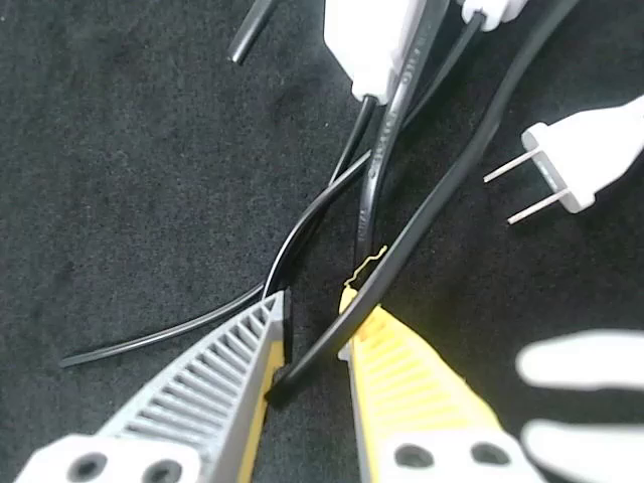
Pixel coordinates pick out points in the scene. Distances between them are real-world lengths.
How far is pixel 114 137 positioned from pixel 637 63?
0.508 feet

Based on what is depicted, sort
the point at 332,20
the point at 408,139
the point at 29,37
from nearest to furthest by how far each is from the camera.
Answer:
1. the point at 332,20
2. the point at 408,139
3. the point at 29,37

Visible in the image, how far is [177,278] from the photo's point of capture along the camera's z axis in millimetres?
143

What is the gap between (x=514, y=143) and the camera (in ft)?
0.42

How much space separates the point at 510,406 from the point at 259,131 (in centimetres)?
10.7

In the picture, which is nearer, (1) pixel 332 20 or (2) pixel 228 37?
(1) pixel 332 20

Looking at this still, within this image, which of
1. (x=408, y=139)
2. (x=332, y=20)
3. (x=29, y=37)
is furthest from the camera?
(x=29, y=37)

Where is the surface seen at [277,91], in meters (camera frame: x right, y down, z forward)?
(-0.010, -0.044, 0.140)

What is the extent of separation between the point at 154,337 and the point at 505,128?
12.1 centimetres

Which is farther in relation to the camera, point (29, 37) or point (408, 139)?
point (29, 37)

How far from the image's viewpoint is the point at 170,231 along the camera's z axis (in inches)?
5.69

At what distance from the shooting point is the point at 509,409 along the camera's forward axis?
0.12 m

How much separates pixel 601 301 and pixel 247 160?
4.21 inches

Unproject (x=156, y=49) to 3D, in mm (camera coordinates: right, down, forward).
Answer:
(-50, -60, 147)

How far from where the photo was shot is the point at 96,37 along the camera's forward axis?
15.2 cm

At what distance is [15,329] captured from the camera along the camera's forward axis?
15.3 cm

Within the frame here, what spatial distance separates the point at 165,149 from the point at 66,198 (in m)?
0.04

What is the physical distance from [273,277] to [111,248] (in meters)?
0.06

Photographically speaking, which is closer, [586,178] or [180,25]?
[586,178]

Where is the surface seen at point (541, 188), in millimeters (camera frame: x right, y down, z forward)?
(63, -13, 126)

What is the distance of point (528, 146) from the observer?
12.3 cm

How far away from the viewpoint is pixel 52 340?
151 millimetres

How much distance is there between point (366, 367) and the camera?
0.10 meters
